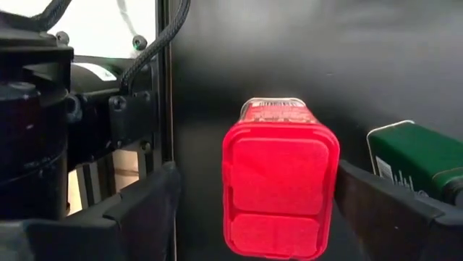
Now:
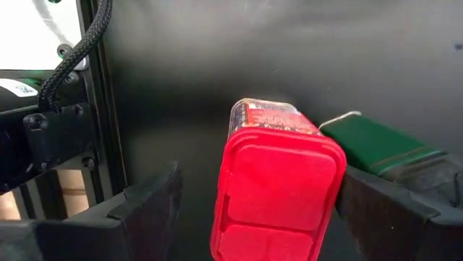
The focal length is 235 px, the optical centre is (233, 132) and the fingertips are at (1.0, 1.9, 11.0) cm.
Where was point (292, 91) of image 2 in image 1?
[343, 96]
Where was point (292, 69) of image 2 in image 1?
[344, 75]
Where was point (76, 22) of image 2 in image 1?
[152, 15]
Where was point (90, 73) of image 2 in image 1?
[157, 64]
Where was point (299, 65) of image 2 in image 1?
[351, 71]
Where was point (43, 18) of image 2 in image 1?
[121, 10]
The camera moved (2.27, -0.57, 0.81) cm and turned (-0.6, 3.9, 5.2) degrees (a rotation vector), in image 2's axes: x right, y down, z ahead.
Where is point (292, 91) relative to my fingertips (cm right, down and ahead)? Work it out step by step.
In image 1: (343, 96)
Lens distortion: small
Without the rotation = (343, 96) rotated by (0.6, -3.9, -5.2) degrees = (321, 86)
Shift in x = 321 − 292 = 29 px
Pixels from centre = 321 − 233 = 88 px
Depth = (focal length × move right − pixels from centre × move ahead) / shift = (235 × 2.27 − 88 × 0.81) / 29 = (533.45 − 71.28) / 29 = 462.17 / 29 = 15.9 cm
Right of the camera = (x − centre x) × depth / focal length = (292 − 233) × 15.9 / 235 = 4.0 cm
Down from the camera = (y − centre y) × depth / focal length = (91 − 132) × 15.9 / 235 = -2.8 cm
From the fingertips = (right, down, depth) − fingertips = (4.0, -2.8, 15.9) − (1.0, 1.9, 11.0) = (3.0, -4.7, 4.9) cm
If I closed now, would that point be between the fingertips? no
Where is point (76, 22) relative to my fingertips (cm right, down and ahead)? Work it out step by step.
In image 1: (152, 15)
Lens distortion: small
Without the rotation = (152, 15) rotated by (0.6, -3.9, -5.2) degrees = (122, 17)
Shift in x = 122 − 76 = 46 px
Pixels from centre = 122 − 233 = -111 px
Depth = (focal length × move right − pixels from centre × move ahead) / shift = (235 × 2.27 − (-111) × 0.81) / 46 = (533.45 − (-89.91)) / 46 = 623.36 / 46 = 13.6 cm
Right of the camera ≈ -9.3 cm
Down from the camera ≈ -6.5 cm
From the fingertips = (right, down, depth) − fingertips = (-9.3, -6.5, 13.6) − (1.0, 1.9, 11.0) = (-10.3, -8.4, 2.6) cm
If I closed now, would that point be between the fingertips? no
